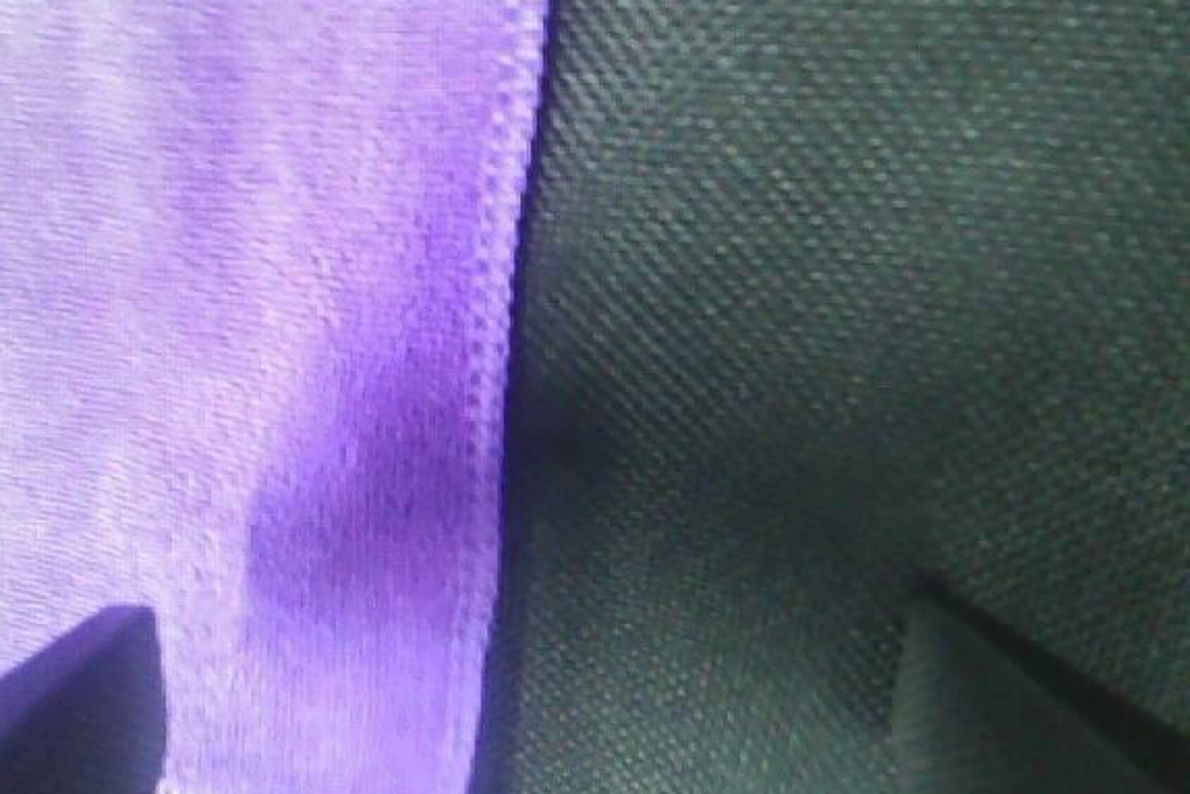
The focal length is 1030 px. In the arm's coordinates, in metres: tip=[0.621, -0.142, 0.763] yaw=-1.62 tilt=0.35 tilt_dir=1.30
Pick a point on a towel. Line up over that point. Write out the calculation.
Towel: pixel (191, 193)
Where the gripper would land: (557, 628)
Error right in the image ≈ -0.048 m
Error up in the image ≈ 0.052 m
Image right, in the arm's axes = (cos(yaw), sin(yaw)) = (cos(-1.62), sin(-1.62)) = (-0.049, -0.999)
Image up, in the arm's axes = (-sin(yaw), cos(yaw)) = (0.999, -0.049)
Move = error right × image right + error up × image up = -0.048 × (-0.049, -0.999) + 0.052 × (0.999, -0.049) = (0.054, 0.045) m
Goal = tip + move = (0.621, -0.142) + (0.054, 0.045) = (0.675, -0.097) m
Distance to move = √(0.054² + 0.045²) = 0.070 m
Already lined up (within 0.02 m)? 0.070 ≥ 0.02, so no
